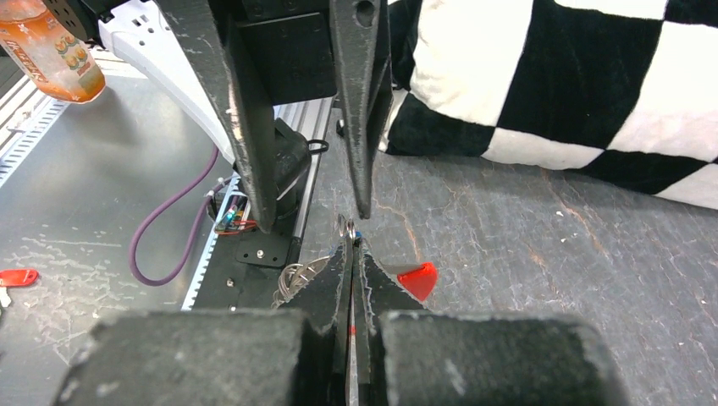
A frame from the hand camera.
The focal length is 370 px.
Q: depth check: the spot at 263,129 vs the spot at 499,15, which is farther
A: spot at 499,15
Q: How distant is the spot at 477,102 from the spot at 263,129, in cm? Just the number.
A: 37.7
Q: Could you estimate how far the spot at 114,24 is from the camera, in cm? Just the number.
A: 37.4
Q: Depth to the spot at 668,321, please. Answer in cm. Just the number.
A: 46.9
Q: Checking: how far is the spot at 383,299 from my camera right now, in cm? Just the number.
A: 8.4
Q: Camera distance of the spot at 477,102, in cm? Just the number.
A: 47.4
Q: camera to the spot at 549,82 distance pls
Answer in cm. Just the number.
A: 44.2
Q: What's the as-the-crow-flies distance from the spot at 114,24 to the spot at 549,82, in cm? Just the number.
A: 49.0
